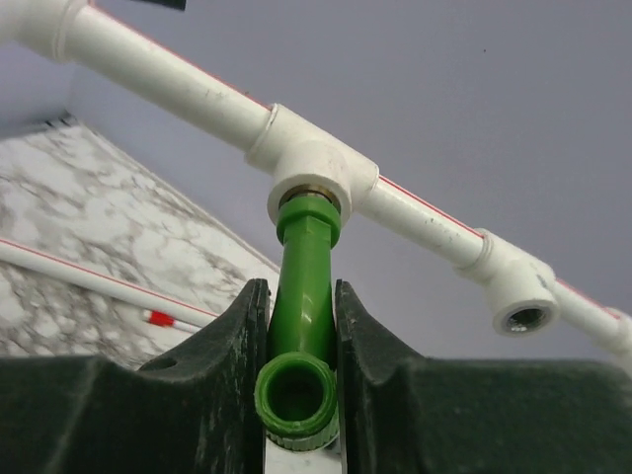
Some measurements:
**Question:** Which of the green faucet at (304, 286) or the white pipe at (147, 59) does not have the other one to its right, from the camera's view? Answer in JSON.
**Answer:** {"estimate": "the green faucet"}

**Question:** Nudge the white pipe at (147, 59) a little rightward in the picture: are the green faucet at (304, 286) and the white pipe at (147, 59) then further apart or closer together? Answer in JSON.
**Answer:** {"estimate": "closer together"}

